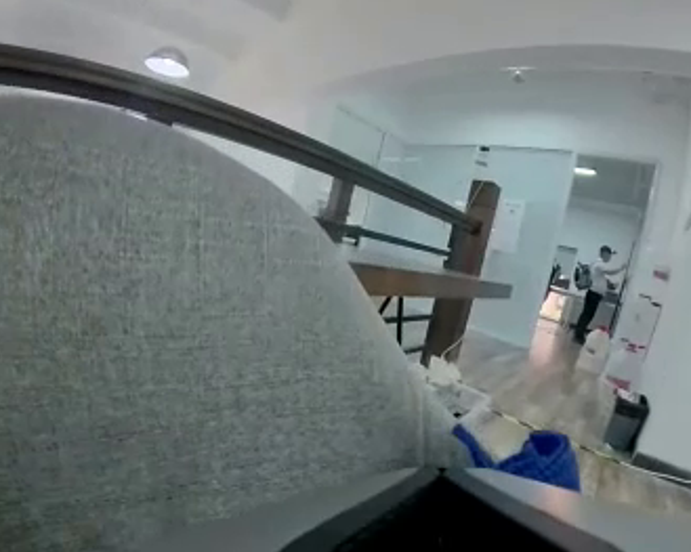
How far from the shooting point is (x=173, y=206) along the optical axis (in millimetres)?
132

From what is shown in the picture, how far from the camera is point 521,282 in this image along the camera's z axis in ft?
10.646

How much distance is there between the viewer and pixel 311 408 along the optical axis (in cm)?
14.6

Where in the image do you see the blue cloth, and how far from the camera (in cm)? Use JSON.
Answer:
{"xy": [542, 460], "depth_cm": 10.1}

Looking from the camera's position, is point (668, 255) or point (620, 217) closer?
point (668, 255)

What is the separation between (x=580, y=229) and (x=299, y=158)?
18.799 feet

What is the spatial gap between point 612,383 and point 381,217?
150.33 inches

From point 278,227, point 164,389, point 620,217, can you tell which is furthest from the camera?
point 620,217

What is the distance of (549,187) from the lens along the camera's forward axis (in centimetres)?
309.4

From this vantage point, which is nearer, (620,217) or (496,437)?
(496,437)

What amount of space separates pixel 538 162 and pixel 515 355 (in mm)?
2305

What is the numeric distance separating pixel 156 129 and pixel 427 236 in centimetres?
422.7

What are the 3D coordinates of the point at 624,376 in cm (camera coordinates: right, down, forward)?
(194.9, 69.3, 160.9)

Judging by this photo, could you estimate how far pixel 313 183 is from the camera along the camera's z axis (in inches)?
147.35

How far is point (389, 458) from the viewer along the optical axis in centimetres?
14.8

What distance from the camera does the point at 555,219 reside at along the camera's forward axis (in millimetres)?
3019

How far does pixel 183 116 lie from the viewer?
71.2cm

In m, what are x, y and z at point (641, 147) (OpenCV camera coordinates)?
(2.861, -1.436, 2.244)
